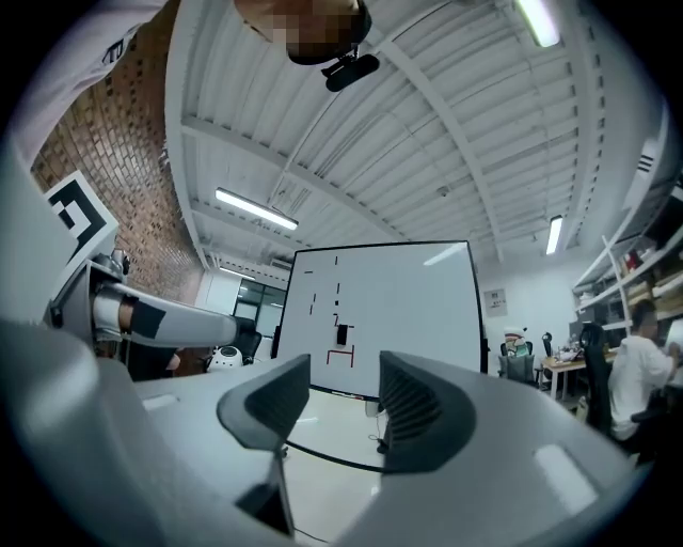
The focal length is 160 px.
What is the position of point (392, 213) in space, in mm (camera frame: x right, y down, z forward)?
(766, -937, 2384)

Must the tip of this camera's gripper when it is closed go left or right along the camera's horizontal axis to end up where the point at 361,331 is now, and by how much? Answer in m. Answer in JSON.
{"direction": "right", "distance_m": 0.106}

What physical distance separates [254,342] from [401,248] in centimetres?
196.1

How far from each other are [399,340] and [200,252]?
5210mm

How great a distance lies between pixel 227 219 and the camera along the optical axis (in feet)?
8.477

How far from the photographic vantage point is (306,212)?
252.6 cm

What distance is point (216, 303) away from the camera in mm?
4212

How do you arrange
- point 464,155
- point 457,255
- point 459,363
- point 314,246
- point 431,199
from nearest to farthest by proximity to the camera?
1. point 459,363
2. point 457,255
3. point 464,155
4. point 431,199
5. point 314,246

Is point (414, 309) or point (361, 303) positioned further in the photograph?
point (361, 303)

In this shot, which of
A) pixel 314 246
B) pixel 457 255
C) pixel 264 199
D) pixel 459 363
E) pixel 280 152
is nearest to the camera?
pixel 459 363

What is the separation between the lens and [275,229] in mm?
3044

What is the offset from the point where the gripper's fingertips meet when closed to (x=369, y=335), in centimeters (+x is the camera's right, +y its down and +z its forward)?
(15.0, 29.2, 72.8)

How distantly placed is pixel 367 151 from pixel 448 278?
1560 millimetres

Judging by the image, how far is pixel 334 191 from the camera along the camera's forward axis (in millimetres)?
1993

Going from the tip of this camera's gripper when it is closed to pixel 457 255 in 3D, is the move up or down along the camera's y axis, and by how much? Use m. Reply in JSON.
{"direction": "up", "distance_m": 0.153}

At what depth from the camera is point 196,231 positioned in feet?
10.222

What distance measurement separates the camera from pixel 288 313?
104.2 centimetres

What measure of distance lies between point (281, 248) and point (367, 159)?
2811 mm

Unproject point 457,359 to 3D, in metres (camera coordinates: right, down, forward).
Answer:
(0.569, 0.435, 0.647)

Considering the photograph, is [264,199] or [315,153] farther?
[264,199]

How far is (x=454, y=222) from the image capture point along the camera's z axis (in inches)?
91.89

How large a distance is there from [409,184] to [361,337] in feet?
6.386

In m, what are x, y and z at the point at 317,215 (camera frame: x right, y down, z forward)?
(-0.437, -0.963, 2.590)

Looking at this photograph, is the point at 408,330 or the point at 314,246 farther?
the point at 314,246

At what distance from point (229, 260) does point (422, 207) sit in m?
5.245

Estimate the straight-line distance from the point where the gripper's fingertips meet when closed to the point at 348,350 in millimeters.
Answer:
826

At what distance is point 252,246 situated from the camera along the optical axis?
364.6 cm
